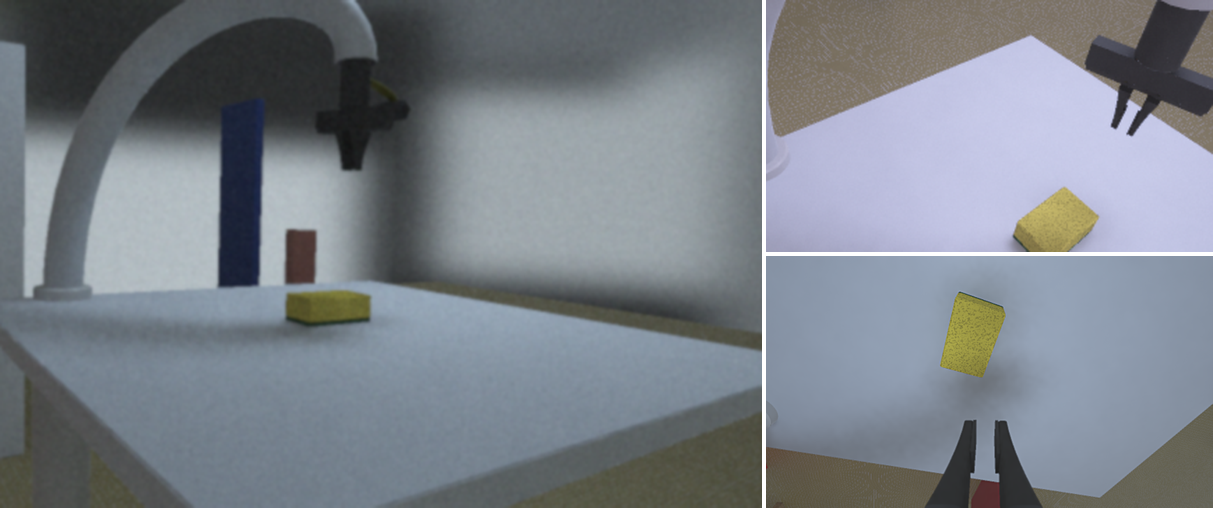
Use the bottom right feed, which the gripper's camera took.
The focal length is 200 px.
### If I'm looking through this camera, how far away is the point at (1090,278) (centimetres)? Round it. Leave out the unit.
28

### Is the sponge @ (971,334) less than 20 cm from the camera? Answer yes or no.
no

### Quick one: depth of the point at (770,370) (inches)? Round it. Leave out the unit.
14

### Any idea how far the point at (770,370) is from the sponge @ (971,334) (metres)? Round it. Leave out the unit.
0.37

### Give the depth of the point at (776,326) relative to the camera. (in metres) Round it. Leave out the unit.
0.31

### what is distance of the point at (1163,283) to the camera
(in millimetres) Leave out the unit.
290

